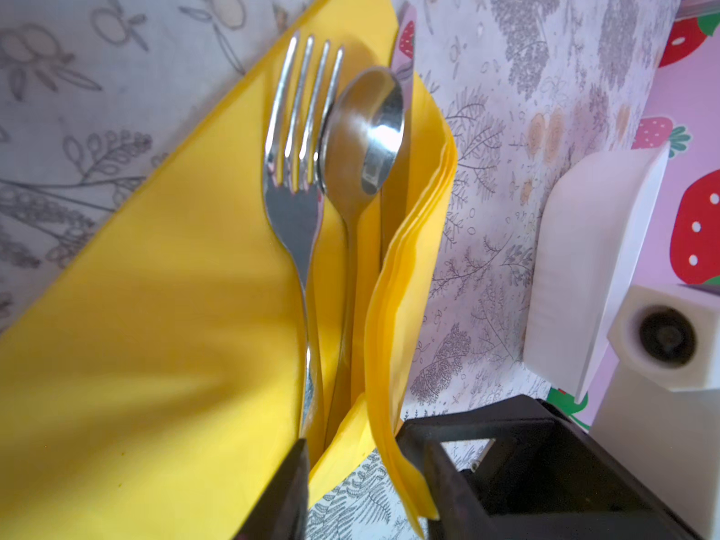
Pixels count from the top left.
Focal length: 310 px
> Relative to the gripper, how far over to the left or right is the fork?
2 centimeters to the left
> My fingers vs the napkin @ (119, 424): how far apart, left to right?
7 centimeters to the left
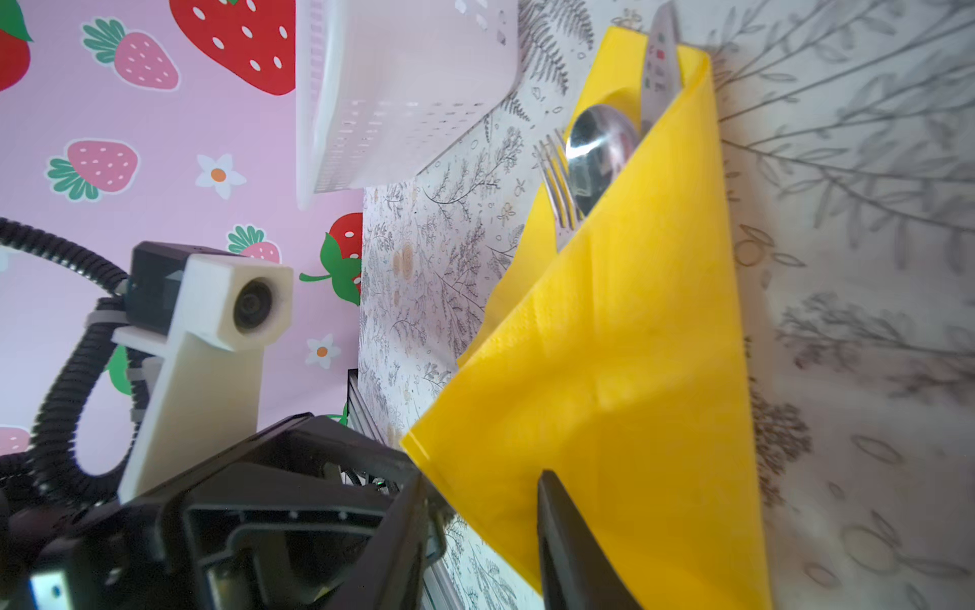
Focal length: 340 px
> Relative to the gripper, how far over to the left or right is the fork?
4 centimeters to the right
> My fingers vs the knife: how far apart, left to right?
6 centimeters to the right
